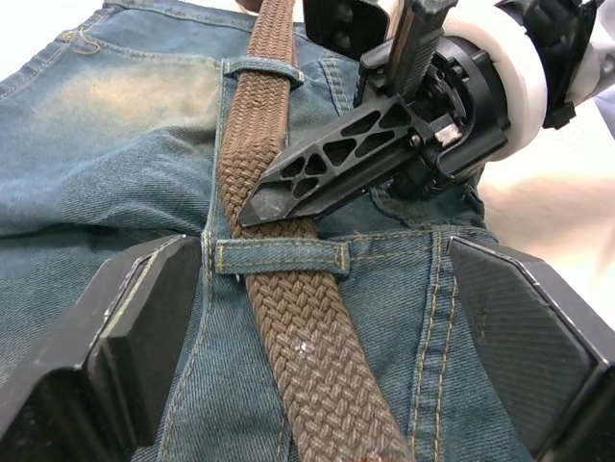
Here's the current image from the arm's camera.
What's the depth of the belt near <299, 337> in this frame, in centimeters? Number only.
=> 10.9
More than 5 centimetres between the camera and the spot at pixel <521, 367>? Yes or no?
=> Yes
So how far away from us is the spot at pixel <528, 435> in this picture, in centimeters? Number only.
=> 6.6
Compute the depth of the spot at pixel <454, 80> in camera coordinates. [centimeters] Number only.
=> 12.1
